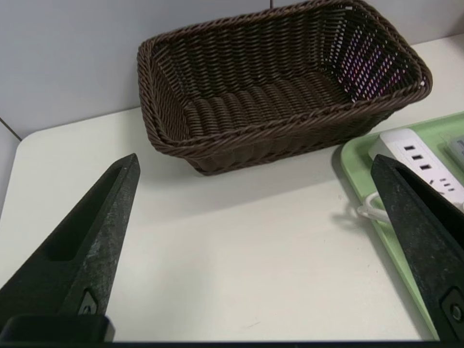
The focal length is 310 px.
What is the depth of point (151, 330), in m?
0.30
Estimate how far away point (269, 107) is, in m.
0.43
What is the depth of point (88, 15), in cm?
36.2
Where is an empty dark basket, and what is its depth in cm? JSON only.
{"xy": [279, 87], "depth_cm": 45.7}
